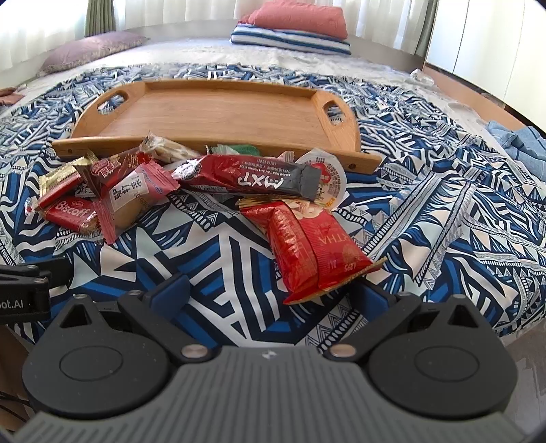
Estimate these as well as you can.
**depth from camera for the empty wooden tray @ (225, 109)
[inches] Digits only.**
13.3

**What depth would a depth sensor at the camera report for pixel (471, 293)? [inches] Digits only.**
5.8

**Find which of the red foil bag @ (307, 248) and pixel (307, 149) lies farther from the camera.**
pixel (307, 149)

